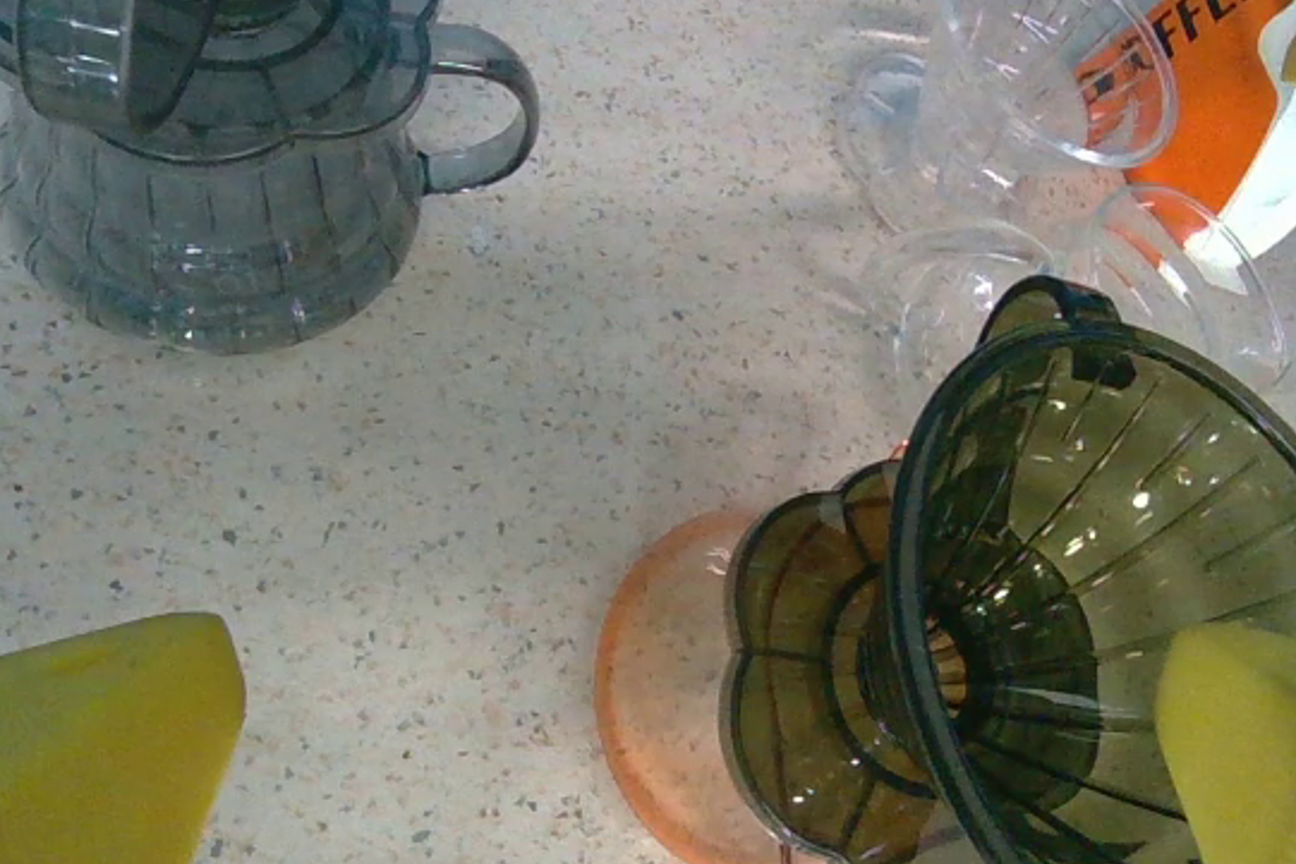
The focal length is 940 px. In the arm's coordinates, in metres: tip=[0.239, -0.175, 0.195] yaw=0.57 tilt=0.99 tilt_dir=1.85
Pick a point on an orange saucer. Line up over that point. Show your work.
Orange saucer: at (671, 695)
Spot straight below the gripper: (417, 736)
Gap right in the image ≈ 0.072 m
Gap up in the image ≈ 0.013 m
Image right, in the arm's axes = (cos(yaw), sin(yaw)) = (cos(0.57), sin(0.57)) = (0.842, 0.540)
Image up, in the arm's axes = (-sin(yaw), cos(yaw)) = (-0.540, 0.842)
Move = gap right × image right + gap up × image up = 0.072 × (0.842, 0.540) + 0.013 × (-0.540, 0.842) = (0.054, 0.050) m
Goal = tip + move = (0.239, -0.175) + (0.054, 0.050) = (0.293, -0.125) m
Distance to move = √(0.054² + 0.050²) = 0.074 m
Lined up to begin with (within 0.02 m)? 0.074 ≥ 0.02, so no
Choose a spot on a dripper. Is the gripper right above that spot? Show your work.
Dripper: at (1139, 568)
Spot straight below the gripper: (417, 736)
Gap right in the image ≈ 0.122 m
Gap up in the image ≈ 0.030 m
Image right, in the arm's axes = (cos(yaw), sin(yaw)) = (cos(0.57), sin(0.57)) = (0.842, 0.540)
Image up, in the arm's axes = (-sin(yaw), cos(yaw)) = (-0.540, 0.842)
Move = gap right × image right + gap up × image up = 0.122 × (0.842, 0.540) + 0.030 × (-0.540, 0.842) = (0.087, 0.091) m
Goal = tip + move = (0.239, -0.175) + (0.087, 0.091) = (0.326, -0.084) m
Distance to move = √(0.087² + 0.091²) = 0.126 m
Lined up (within 0.02 m)? 0.126 ≥ 0.02, so no
